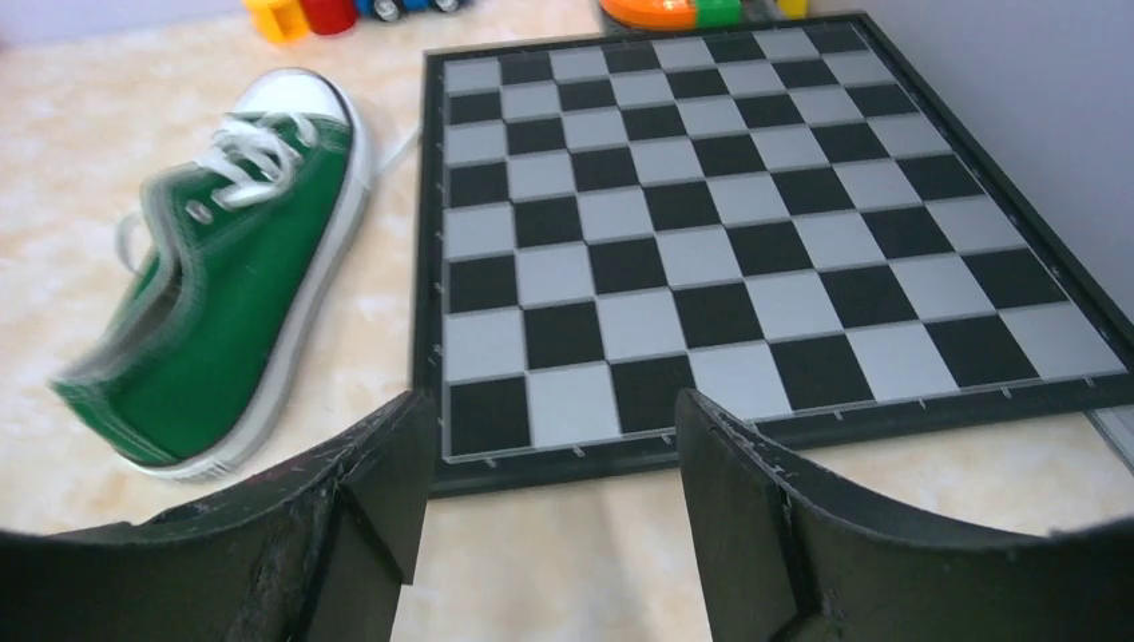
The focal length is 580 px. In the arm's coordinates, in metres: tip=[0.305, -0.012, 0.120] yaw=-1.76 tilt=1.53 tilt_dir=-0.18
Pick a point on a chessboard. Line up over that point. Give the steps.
Chessboard: pixel (749, 202)
Spot straight below the gripper: (576, 538)
Offset right in the image ≈ 0.095 m
Offset up in the image ≈ 0.165 m
Image right, in the arm's axes = (cos(yaw), sin(yaw)) = (cos(-1.76), sin(-1.76)) = (-0.188, -0.982)
Image up, in the arm's axes = (-sin(yaw), cos(yaw)) = (0.982, -0.188)
Move = offset right × image right + offset up × image up = 0.095 × (-0.188, -0.982) + 0.165 × (0.982, -0.188) = (0.144, -0.124) m
New position = tip + move = (0.305, -0.012) + (0.144, -0.124) = (0.449, -0.136) m
Length of the move = √(0.144² + (-0.124)²) = 0.190 m
Lined up before the move (within 0.02 m)? 0.190 ≥ 0.02, so no
